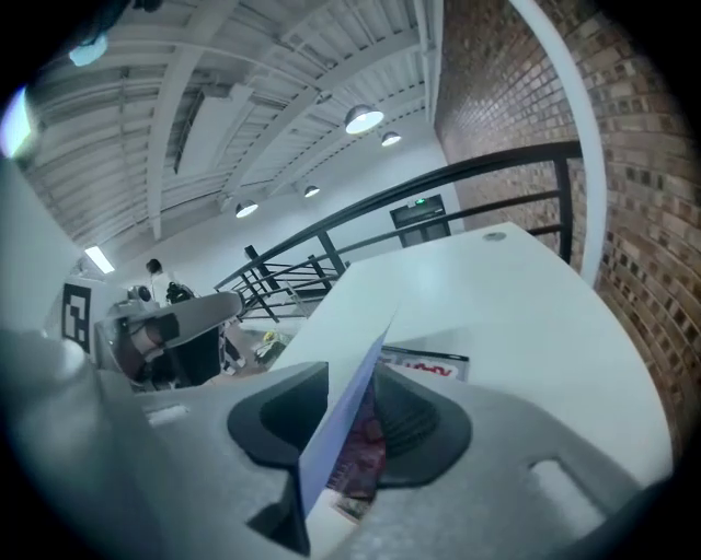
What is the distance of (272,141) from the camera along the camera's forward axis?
222.3 centimetres

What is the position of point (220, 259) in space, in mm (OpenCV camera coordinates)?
(-3349, -510, 3561)

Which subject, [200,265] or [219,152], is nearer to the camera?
[219,152]

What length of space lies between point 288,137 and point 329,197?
3.36 metres

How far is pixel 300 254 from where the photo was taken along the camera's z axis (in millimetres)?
5351

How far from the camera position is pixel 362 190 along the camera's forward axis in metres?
5.60

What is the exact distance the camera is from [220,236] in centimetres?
358.6

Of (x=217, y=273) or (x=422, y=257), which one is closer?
(x=422, y=257)

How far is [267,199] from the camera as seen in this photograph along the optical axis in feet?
15.92

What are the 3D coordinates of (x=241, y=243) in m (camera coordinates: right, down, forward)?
(-3.073, -1.013, 4.054)

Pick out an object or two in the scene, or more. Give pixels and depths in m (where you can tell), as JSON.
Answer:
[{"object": "cover", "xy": [341, 421]}, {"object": "printed page", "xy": [429, 366], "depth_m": 0.188}]

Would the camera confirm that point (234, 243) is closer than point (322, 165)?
Yes

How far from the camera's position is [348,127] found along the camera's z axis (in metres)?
1.61

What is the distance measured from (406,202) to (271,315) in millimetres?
5810

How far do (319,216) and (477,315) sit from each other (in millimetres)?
7244

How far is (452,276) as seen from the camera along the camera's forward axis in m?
0.33

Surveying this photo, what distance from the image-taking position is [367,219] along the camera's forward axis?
6.12 meters

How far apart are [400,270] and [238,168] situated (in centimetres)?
414.7
